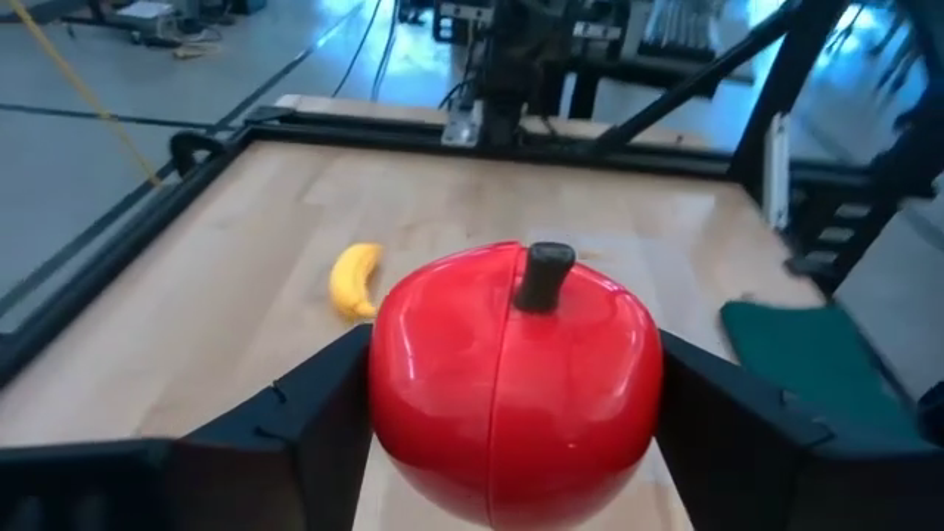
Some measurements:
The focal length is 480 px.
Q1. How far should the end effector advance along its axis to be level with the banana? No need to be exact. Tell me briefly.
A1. 0.34 m ahead.

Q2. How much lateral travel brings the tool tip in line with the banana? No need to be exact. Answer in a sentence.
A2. That's 0.12 m left.

